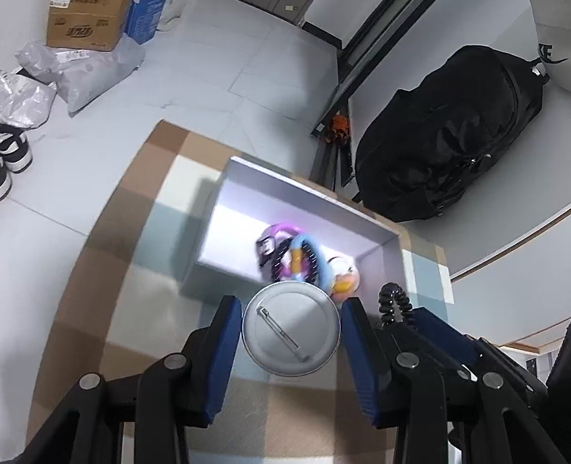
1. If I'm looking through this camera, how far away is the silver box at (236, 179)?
~23.9 centimeters
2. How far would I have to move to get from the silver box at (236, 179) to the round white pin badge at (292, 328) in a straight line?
~15.3 centimeters
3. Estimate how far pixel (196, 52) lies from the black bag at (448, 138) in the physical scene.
~117.3 centimeters
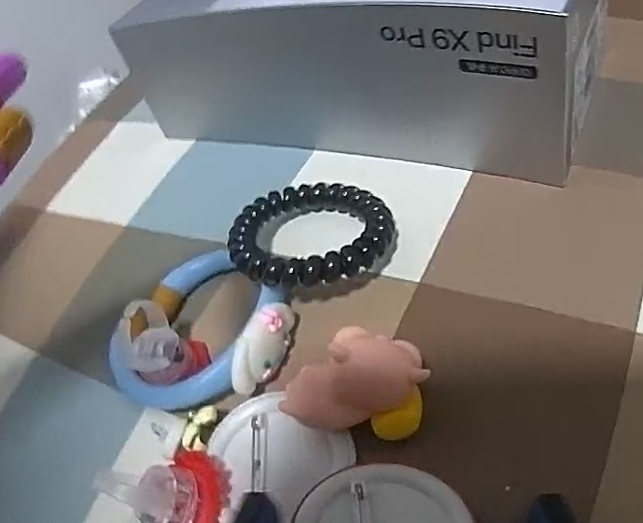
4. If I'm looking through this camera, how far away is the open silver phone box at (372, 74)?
~17.9 centimeters
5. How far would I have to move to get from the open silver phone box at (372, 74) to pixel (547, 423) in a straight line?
~11.8 centimeters
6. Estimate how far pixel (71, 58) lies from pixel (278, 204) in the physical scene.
~103.4 centimeters
